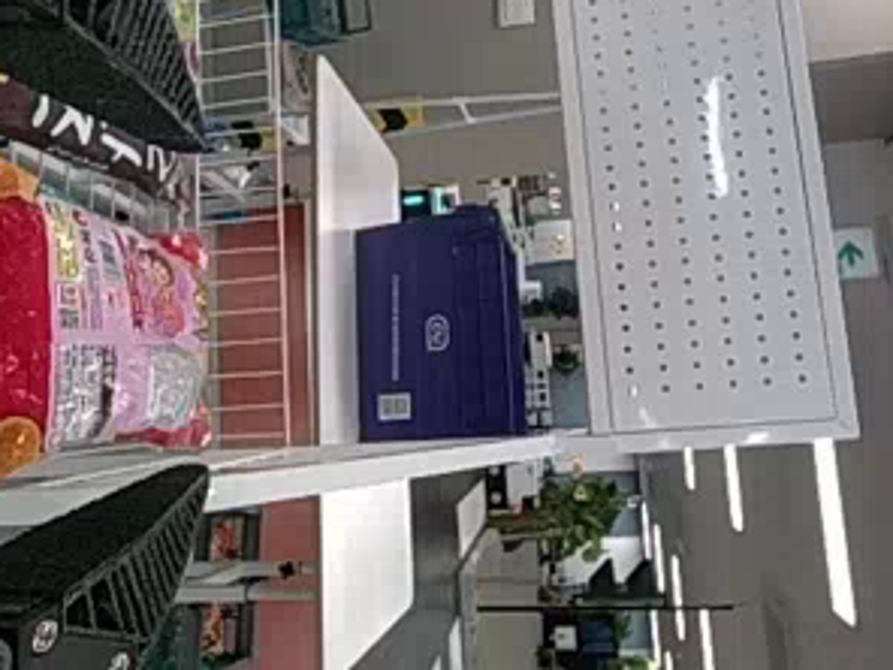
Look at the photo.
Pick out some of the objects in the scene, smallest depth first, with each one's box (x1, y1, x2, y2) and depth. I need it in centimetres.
dark blue box: [356, 208, 528, 441], 135.4 cm
green exit sign: [833, 226, 884, 281], 292.0 cm

